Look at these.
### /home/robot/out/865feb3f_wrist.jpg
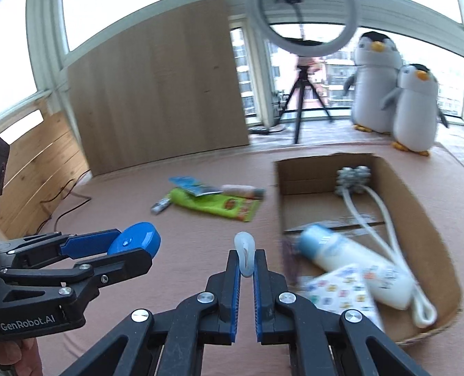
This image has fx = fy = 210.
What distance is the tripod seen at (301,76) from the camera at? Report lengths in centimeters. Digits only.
45.7

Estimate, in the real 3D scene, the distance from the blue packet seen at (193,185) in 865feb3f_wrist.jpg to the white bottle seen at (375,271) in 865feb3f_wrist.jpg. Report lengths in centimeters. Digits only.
32.0

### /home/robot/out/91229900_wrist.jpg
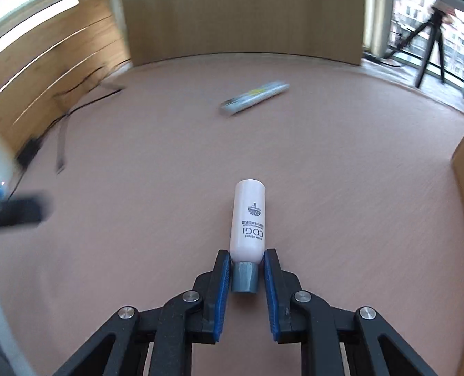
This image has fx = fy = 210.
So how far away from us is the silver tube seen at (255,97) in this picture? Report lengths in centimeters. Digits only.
20.8

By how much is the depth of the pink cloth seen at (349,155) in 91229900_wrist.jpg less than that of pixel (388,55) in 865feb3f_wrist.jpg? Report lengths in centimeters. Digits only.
19.8

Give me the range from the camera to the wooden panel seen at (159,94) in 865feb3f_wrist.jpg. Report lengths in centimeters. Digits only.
49.4

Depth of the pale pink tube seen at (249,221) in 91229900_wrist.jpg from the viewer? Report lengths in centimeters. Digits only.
11.7

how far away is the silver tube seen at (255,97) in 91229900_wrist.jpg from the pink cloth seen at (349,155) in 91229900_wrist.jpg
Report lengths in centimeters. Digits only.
11.3

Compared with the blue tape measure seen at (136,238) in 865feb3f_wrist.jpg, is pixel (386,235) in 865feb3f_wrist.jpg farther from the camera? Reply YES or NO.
YES.

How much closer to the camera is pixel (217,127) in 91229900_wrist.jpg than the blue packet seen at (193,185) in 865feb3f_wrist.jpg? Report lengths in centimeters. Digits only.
19.3

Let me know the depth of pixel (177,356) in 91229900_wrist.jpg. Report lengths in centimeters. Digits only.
4.6

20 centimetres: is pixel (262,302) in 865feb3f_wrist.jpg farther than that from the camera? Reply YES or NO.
NO.

